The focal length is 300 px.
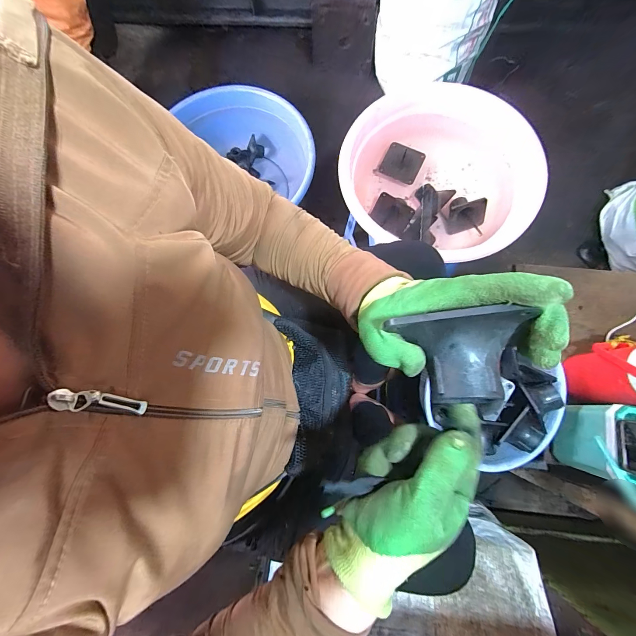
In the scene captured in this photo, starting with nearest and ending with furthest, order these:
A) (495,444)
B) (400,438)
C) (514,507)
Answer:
(400,438) → (495,444) → (514,507)

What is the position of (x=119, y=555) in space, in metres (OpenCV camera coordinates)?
(-0.093, 0.111, 0.143)

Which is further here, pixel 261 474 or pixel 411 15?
pixel 411 15

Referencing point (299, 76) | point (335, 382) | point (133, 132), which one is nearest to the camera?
point (133, 132)

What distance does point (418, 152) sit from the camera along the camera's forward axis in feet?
2.475

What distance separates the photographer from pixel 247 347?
237mm

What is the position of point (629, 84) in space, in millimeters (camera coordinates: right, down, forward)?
(1518, -1138, 1483)

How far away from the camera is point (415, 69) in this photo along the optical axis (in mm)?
1147

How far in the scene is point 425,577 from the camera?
16.20 inches

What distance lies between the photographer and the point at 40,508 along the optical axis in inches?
4.83

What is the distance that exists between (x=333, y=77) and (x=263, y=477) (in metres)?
1.721

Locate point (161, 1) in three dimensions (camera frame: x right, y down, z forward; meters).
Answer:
(-0.766, -1.551, 1.489)

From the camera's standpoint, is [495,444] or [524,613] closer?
[495,444]

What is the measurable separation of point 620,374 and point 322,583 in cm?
73.7

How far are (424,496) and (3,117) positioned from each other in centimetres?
28.9

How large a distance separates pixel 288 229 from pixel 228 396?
19.7 cm

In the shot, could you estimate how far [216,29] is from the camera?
154.0cm

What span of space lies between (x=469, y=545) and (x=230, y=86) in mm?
1525

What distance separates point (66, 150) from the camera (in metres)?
0.155

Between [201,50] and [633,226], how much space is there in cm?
209.2

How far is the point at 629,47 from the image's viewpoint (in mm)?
1394

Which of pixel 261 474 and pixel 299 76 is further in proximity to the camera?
pixel 299 76

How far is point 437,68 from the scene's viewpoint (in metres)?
1.132
